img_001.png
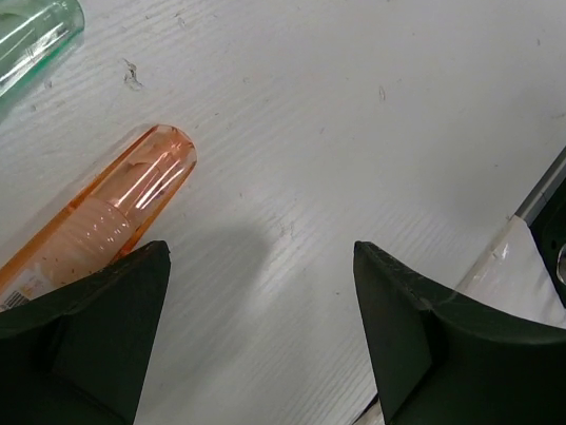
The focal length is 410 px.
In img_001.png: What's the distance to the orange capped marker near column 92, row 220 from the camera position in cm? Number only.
12.9
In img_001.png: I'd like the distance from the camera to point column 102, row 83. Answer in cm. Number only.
14.1
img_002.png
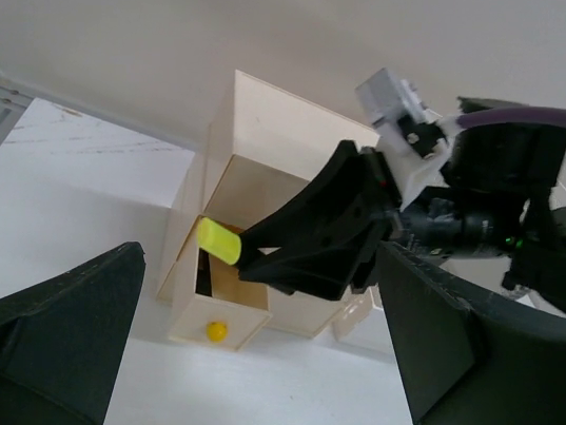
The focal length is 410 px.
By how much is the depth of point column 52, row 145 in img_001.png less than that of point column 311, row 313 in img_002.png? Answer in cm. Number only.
40.2
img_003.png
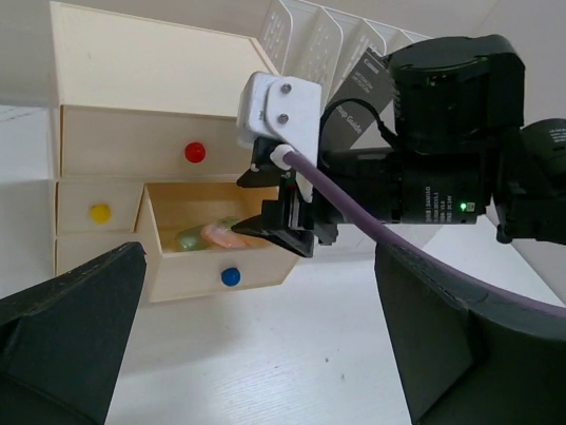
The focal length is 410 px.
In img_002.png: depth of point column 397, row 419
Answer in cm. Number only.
55.0
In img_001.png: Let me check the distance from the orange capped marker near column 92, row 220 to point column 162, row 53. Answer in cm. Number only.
6.8
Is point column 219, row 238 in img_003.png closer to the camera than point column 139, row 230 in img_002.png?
Yes
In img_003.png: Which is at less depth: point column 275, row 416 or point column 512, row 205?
point column 512, row 205
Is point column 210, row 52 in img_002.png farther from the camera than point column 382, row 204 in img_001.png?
Yes
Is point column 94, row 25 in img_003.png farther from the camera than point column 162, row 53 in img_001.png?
Yes
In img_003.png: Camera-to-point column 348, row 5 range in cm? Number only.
74.1
